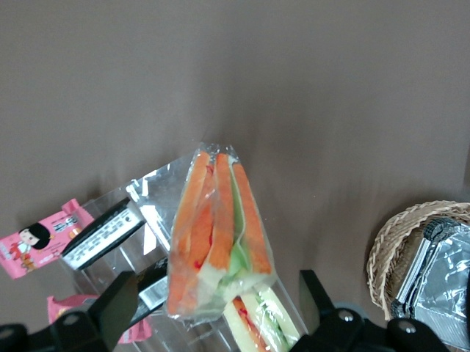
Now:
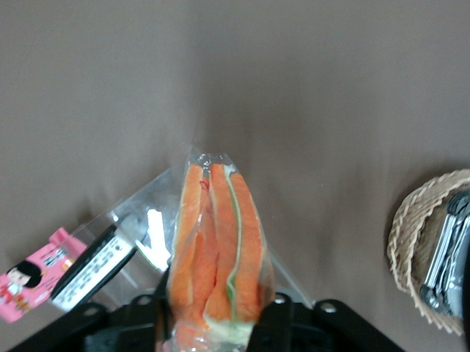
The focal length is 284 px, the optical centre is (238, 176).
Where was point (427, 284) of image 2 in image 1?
[398, 299]
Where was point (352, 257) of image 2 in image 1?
[333, 267]
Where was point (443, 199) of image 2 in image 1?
[421, 222]
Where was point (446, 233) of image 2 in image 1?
[421, 255]
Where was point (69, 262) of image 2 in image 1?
[76, 231]
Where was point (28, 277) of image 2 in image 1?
[37, 239]
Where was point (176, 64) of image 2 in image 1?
[198, 68]
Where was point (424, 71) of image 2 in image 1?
[419, 106]
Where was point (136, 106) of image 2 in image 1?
[156, 100]
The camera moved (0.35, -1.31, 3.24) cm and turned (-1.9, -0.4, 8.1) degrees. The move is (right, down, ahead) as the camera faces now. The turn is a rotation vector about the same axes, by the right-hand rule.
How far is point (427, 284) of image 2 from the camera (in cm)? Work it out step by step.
Same point in image 1: (398, 299)
Lens distortion: small
Corrected for the turn = (398, 299) rotated by (1.9, 0.4, -8.1) degrees = (414, 265)
Parallax in y = 265 - 284 = -19 px
Pixels from centre = 265 - 176 = 89 px
Depth = (focal length * move down - pixels from centre * move ahead) / parallax = (284 * (-1.31) - 89 * 3.24) / (-19) = (-372.04 - 288.36) / (-19) = -660.4 / (-19) = 34.8 cm
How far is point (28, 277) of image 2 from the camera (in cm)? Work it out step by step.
Same point in image 1: (37, 239)
Lens distortion: small
Corrected for the turn = (37, 239) rotated by (1.9, 0.4, -8.1) degrees = (52, 256)
Parallax in x = 52 - 28 = 24 px
Pixels from centre = 52 - 238 = -186 px
Depth = (focal length * move right - pixels from centre * move ahead) / parallax = (284 * 0.35 - (-186) * 3.24) / 24 = (99.4 - (-602.64)) / 24 = 702.04 / 24 = 29.3 cm
